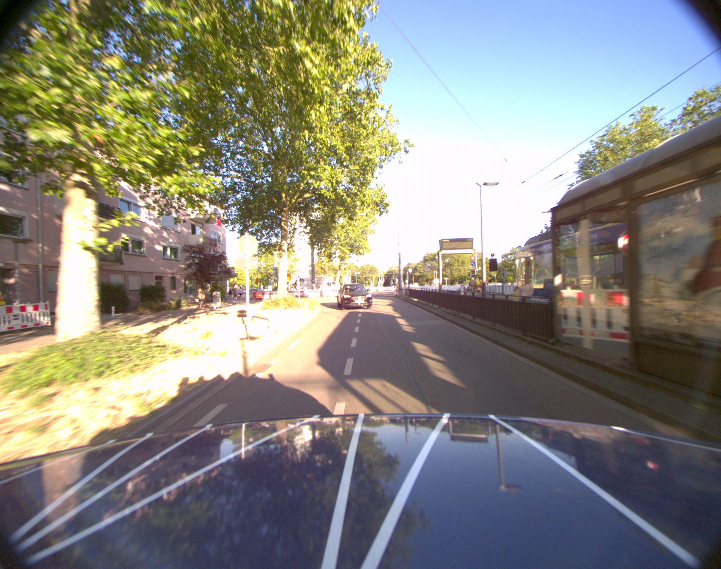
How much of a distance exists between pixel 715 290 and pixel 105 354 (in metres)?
7.82

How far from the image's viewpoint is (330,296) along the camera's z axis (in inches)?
1358

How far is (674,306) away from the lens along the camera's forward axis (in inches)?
113

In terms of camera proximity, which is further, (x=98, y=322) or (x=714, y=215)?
(x=98, y=322)

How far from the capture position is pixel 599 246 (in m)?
6.68

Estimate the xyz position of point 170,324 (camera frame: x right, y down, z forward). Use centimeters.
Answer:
(-907, 175, 1199)

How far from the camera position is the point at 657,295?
302cm

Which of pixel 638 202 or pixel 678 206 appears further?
pixel 638 202

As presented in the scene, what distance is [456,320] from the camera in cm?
939

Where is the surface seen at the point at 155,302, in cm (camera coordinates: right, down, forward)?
(-1576, 119, 1936)

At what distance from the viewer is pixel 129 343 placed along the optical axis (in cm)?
464

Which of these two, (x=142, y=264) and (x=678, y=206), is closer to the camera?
(x=678, y=206)

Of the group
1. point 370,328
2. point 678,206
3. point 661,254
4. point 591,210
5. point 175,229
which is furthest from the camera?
point 175,229

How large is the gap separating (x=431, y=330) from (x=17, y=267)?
68.5ft

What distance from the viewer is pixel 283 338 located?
25.9 ft

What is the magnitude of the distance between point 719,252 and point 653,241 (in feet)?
2.03

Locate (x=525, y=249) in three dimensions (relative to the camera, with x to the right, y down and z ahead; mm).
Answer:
(6459, -1510, 10012)

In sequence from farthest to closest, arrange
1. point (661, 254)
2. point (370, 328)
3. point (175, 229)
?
1. point (175, 229)
2. point (370, 328)
3. point (661, 254)

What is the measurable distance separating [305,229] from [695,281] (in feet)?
81.0

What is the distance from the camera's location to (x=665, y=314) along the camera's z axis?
294 cm

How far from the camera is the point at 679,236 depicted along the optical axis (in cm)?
279

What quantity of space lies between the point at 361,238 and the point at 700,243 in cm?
2837

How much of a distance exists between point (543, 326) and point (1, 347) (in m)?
14.9
